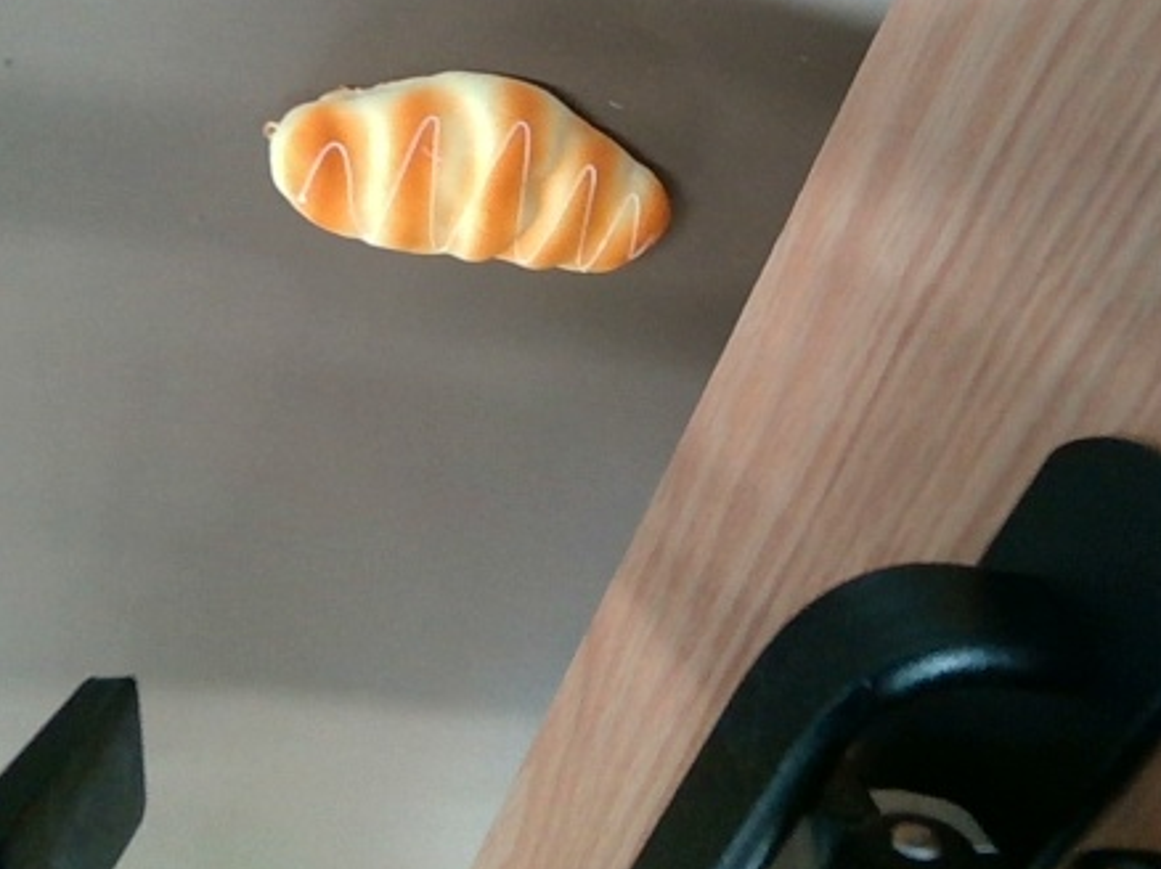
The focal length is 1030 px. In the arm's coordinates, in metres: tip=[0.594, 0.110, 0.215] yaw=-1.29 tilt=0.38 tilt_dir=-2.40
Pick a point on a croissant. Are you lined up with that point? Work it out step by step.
Croissant: at (473, 165)
Going straight down, the gripper lands at: (367, 204)
Gap right in the image ≈ 0.033 m
Gap up in the image ≈ 0.010 m
Image right, in the arm's axes = (cos(yaw), sin(yaw)) = (cos(-1.29), sin(-1.29)) = (0.277, -0.961)
Image up, in the arm's axes = (-sin(yaw), cos(yaw)) = (0.961, 0.277)
Move = gap right × image right + gap up × image up = 0.033 × (0.277, -0.961) + 0.010 × (0.961, 0.277) = (0.019, -0.029) m
New position = tip + move = (0.594, 0.110) + (0.019, -0.029) = (0.613, 0.081) m
Length of the move = √(0.019² + (-0.029)²) = 0.035 m
Lined up (within 0.02 m)? 0.035 ≥ 0.02, so no
